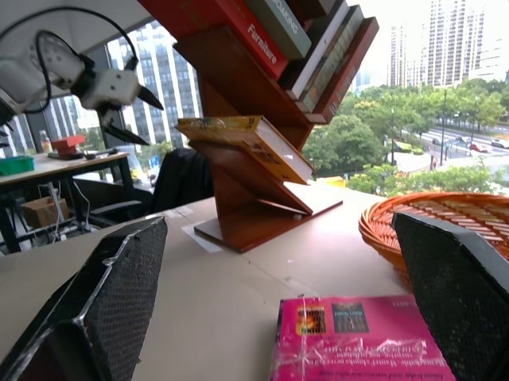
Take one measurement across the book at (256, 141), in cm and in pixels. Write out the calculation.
Physical size ≈ 19.7 cm
Endpoints: (204, 118), (310, 166)
Size in pixels = sqrt((310 - 204)^2 + (166 - 118)^2) = 116 px
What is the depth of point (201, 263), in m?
0.515
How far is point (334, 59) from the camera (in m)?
0.565
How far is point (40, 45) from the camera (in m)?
0.411
